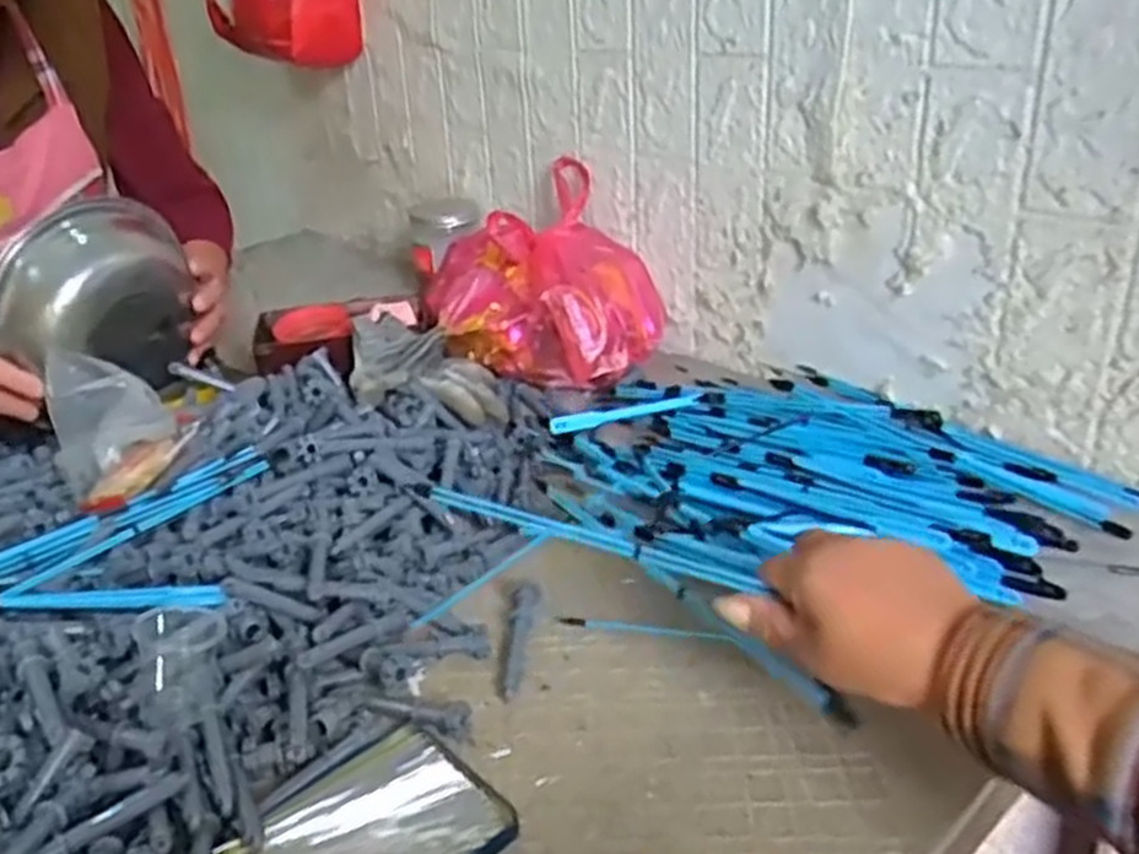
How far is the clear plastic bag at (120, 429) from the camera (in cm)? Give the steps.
Edge pixels: (95, 357), (95, 508)
Actual size ≈ 11.6 cm
Size in pixels = 508 − 357 = 151 px
Focal length ≈ 950 px
Distance = focal length × actual size / size in pixels = 950 × 11.6 / 151 = 73.0 cm
